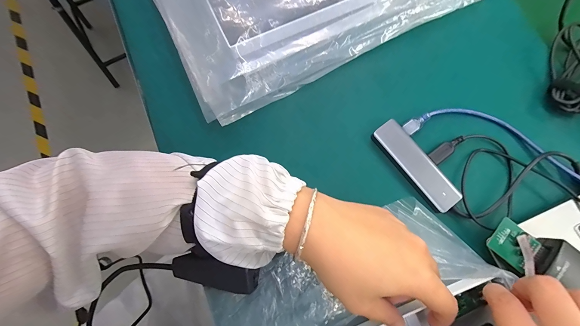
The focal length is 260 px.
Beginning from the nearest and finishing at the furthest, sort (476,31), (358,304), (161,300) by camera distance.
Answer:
(358,304) → (476,31) → (161,300)

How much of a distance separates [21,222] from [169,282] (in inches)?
12.19

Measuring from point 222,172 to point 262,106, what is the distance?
11.2cm

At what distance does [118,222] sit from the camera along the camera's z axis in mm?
192

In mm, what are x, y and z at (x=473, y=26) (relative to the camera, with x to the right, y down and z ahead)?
(212, -157, 297)

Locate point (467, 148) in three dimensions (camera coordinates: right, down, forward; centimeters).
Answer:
(18.5, -1.5, 26.8)

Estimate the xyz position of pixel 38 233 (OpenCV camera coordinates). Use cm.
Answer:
(-18.1, 5.0, 18.5)

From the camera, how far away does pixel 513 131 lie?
272 millimetres

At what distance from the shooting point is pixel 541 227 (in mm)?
239

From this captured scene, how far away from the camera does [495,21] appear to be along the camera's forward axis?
298 mm

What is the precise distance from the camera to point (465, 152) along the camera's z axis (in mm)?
268

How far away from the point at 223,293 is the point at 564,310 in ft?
0.808

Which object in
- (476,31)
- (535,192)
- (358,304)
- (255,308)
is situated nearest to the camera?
(358,304)

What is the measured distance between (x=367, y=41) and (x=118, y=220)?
11.80 inches

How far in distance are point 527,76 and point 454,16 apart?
0.346ft

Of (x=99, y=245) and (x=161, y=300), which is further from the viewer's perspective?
(x=161, y=300)

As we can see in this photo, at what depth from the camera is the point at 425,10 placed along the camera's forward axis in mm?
291

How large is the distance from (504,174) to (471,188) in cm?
3.5

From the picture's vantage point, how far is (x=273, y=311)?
0.238 metres

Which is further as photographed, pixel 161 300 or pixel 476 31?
pixel 161 300

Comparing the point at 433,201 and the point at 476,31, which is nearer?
the point at 433,201

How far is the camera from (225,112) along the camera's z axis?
270 mm

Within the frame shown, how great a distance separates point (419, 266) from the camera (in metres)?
0.175
